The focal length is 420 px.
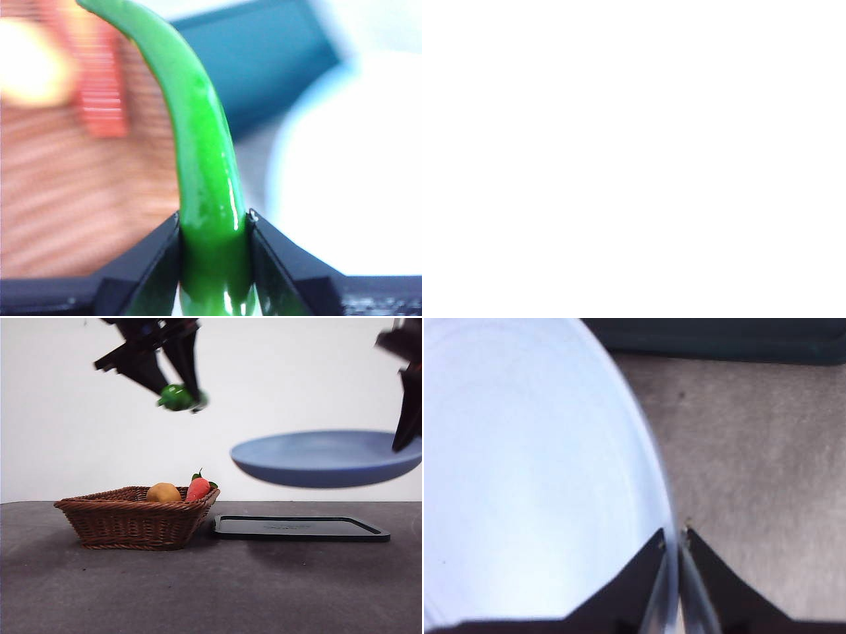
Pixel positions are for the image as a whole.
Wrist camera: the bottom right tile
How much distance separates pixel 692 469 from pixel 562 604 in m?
0.122

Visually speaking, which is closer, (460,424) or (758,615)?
(758,615)

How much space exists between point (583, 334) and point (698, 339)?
0.471 feet

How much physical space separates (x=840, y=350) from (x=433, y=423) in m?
0.208

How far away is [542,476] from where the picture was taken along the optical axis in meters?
0.171

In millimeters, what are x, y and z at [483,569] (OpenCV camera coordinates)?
(-66, 41, 194)

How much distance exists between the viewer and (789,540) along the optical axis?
0.769ft

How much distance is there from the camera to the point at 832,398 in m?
0.226

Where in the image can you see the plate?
(502, 471)

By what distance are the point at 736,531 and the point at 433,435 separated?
0.167m

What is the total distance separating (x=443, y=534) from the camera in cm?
20.1

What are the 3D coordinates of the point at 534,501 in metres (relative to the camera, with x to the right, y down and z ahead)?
(-0.041, 0.010, 0.176)

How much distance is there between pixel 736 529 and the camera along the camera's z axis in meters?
0.247

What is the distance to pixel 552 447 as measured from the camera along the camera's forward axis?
165 mm

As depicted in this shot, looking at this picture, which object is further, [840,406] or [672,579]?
[840,406]

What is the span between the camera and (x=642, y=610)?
0.085 meters

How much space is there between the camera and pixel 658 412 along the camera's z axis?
10.74 inches
